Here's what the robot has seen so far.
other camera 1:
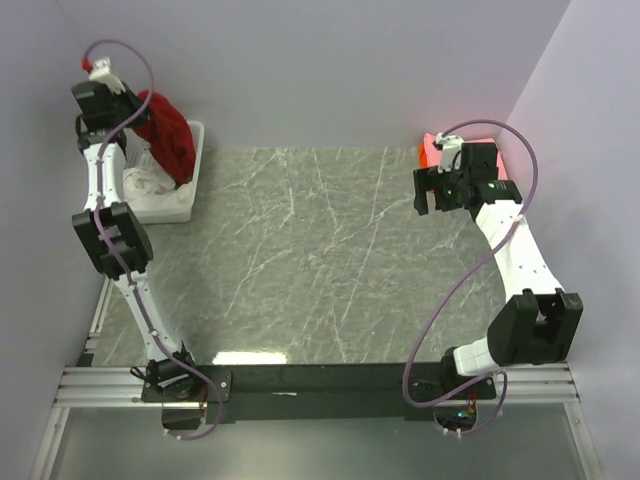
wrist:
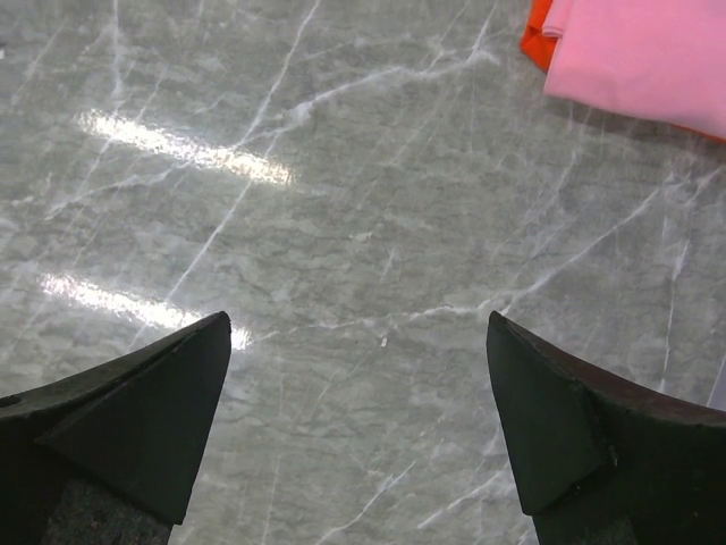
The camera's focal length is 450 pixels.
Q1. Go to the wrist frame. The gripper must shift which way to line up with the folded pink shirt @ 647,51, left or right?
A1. Right.

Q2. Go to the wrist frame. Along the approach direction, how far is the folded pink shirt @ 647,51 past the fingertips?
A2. 199 millimetres.

